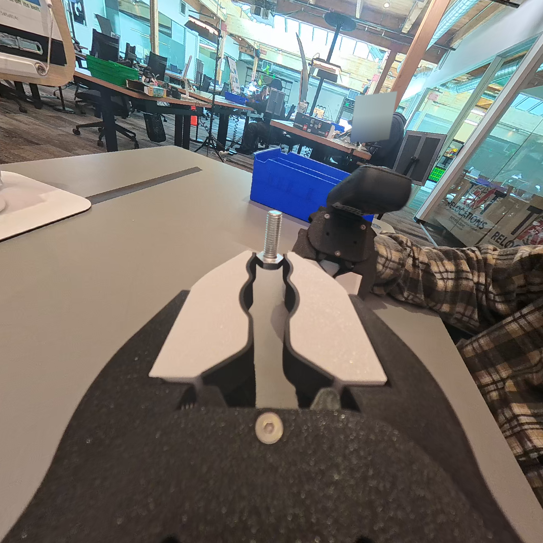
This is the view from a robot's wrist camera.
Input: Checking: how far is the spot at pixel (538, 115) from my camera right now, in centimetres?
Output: 251.6
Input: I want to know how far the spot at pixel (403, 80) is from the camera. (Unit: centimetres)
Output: 307.4
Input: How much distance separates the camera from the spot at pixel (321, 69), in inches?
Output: 88.9
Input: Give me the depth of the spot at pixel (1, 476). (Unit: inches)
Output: 4.9
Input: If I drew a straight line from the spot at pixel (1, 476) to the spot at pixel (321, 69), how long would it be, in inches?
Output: 120.9
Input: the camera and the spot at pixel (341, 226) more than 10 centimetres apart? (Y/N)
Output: Y
